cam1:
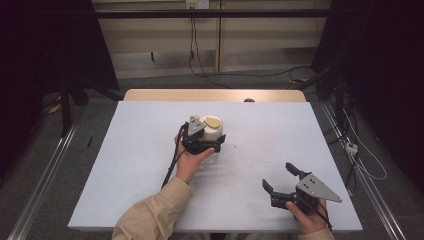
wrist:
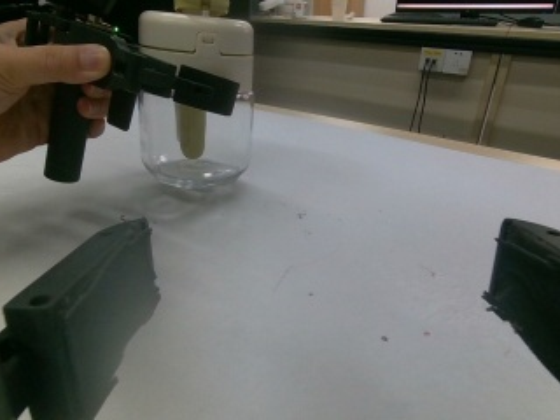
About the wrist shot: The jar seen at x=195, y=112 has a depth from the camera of 26.4 cm.
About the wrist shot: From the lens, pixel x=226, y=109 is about 24.8 cm away.
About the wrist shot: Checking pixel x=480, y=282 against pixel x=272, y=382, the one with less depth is pixel x=272, y=382.
